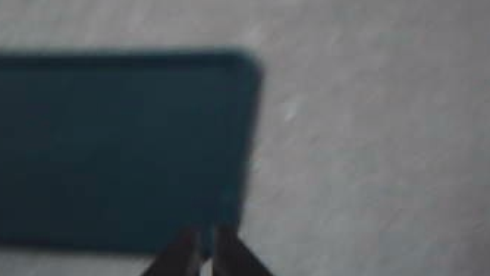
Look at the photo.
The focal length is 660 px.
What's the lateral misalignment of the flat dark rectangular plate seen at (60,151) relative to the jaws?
9 cm left
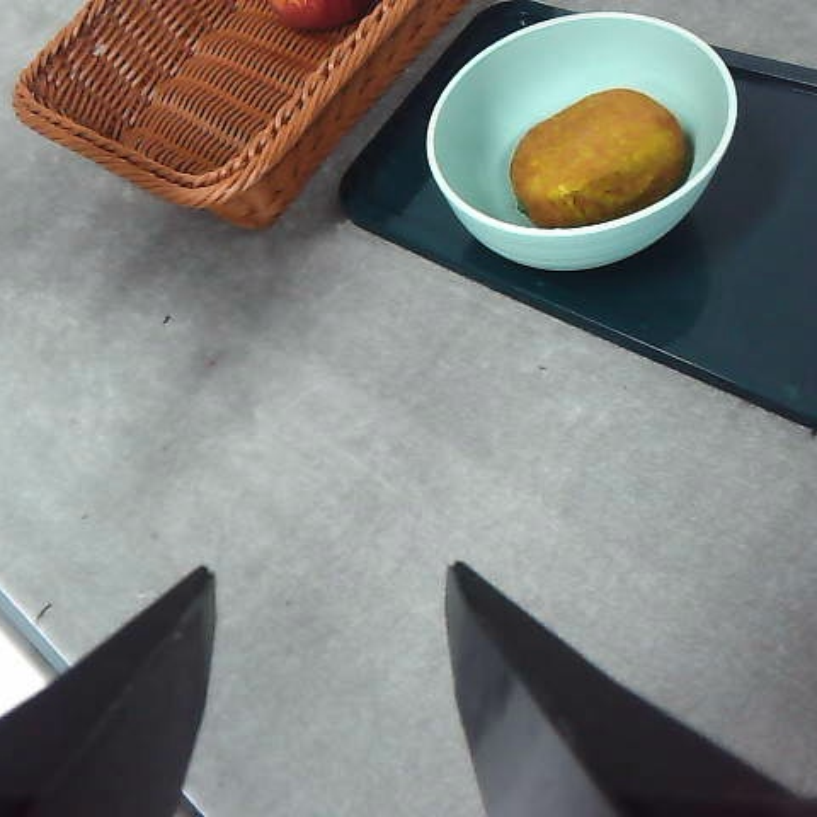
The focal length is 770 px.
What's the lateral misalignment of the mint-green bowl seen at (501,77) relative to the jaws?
8 cm right
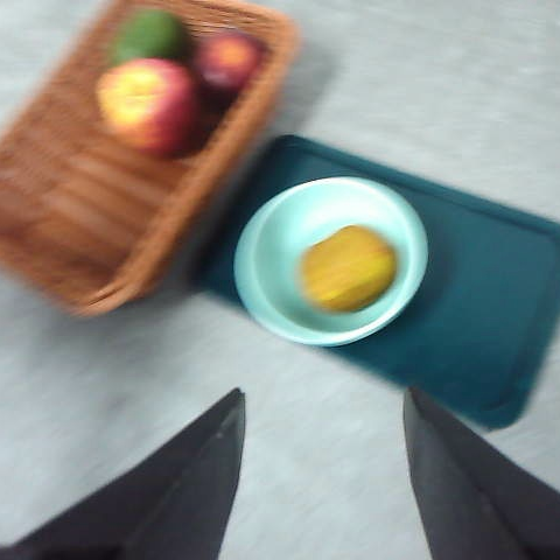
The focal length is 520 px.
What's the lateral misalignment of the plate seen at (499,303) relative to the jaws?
13 cm right
